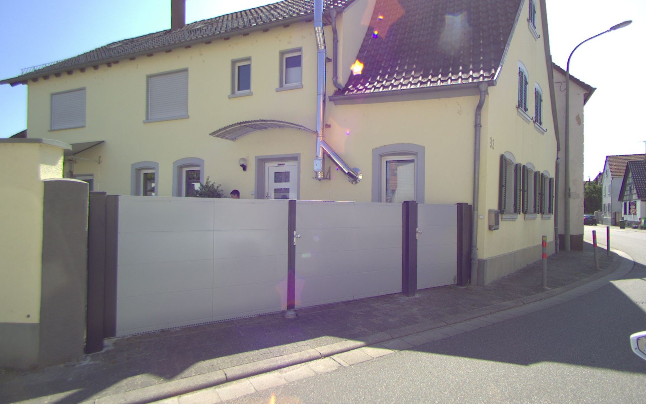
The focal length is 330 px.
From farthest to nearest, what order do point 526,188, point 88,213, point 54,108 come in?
point 54,108 > point 526,188 > point 88,213

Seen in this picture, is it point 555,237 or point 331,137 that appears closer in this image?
point 331,137

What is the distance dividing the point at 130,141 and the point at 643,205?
4958cm

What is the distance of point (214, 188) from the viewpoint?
8608 mm

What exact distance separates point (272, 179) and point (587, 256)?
10.0 metres

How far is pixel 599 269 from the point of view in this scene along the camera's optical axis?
8.38 metres

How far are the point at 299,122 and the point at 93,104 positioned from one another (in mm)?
7948

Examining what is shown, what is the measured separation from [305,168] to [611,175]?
187ft

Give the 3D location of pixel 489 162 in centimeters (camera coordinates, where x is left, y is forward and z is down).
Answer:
(-342, 691, -84)

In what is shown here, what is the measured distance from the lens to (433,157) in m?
7.00

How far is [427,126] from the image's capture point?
7.06 meters

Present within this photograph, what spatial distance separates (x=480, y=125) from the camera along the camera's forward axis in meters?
6.63

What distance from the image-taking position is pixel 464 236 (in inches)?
262

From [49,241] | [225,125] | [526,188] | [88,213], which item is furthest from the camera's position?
[526,188]

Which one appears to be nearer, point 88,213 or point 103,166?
point 88,213

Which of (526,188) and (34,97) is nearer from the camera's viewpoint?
(526,188)

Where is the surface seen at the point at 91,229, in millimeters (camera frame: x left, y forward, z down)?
(2454, 3473, 252)

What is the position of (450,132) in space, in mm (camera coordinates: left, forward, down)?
(-2599, 6884, -1438)

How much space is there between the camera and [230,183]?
8884mm

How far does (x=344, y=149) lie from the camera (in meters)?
7.71

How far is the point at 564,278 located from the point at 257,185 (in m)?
7.37

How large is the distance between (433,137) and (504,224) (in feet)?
9.19

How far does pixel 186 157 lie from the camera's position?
945 cm
